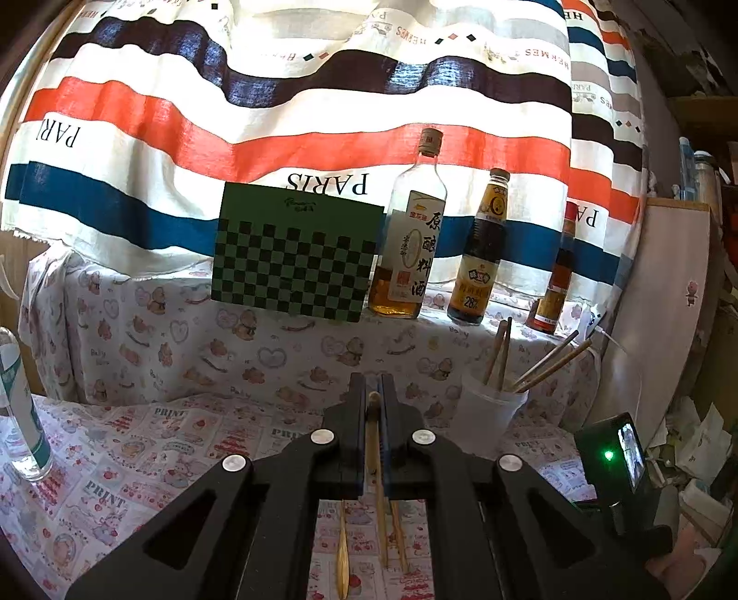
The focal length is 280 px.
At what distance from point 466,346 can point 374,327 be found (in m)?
0.14

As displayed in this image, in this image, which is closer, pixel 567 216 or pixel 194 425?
pixel 194 425

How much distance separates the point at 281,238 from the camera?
27.7 centimetres

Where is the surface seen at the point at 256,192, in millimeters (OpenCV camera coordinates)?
(-114, -119, 258)

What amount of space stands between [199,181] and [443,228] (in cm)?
35.1

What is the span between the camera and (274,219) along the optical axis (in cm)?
26.9

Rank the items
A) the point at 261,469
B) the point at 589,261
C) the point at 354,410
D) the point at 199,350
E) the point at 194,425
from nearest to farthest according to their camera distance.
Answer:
the point at 261,469
the point at 354,410
the point at 194,425
the point at 199,350
the point at 589,261

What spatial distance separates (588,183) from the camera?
1.226ft

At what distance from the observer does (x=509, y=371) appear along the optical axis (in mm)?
402

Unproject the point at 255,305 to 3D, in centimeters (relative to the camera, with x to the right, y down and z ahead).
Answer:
(-12.3, -0.4, 29.7)

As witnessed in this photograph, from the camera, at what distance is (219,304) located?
0.996ft

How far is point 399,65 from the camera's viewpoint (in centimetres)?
31.1

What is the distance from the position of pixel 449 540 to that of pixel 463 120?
0.45 m

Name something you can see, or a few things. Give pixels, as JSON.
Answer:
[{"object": "single wooden chopstick", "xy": [373, 444]}]

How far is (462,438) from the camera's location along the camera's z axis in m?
0.34

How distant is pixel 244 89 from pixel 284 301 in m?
0.34

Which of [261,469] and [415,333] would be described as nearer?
[261,469]

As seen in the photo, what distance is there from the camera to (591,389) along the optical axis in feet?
1.43
